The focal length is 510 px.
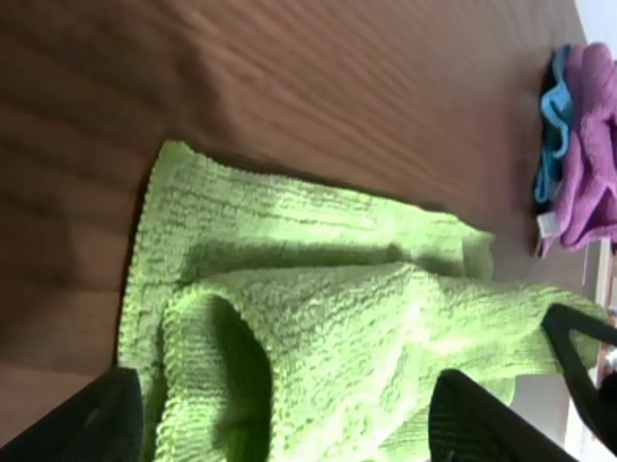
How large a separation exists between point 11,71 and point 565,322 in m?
0.308

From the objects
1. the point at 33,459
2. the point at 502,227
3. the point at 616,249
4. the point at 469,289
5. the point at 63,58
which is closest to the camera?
the point at 33,459

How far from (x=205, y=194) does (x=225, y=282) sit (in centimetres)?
2.5

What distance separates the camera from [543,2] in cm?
47.5

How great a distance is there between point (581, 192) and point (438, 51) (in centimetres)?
32.3

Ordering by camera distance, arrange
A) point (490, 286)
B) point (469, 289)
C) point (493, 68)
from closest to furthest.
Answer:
point (469, 289), point (490, 286), point (493, 68)

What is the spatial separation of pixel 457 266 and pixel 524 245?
0.228 metres

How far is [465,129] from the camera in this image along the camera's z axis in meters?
0.323

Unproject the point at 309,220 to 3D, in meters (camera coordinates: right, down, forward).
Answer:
(0.000, -0.004, 0.180)

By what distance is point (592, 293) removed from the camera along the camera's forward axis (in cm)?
110.9

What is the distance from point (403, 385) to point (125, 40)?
153 millimetres

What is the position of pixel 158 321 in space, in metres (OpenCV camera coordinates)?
(-0.039, 0.023, 0.130)

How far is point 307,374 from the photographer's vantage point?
0.429ft

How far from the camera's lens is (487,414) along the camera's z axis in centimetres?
7.6

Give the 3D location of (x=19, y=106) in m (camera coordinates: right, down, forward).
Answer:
(-0.057, -0.025, 0.097)

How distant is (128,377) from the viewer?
0.293 feet

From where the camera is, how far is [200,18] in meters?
0.134

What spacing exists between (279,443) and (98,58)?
0.098 meters

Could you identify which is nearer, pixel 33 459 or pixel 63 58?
pixel 33 459

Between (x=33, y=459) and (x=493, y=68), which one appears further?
(x=493, y=68)

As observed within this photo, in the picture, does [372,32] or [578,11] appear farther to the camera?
[578,11]

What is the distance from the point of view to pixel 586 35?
2.450ft

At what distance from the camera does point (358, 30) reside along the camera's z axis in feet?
0.663
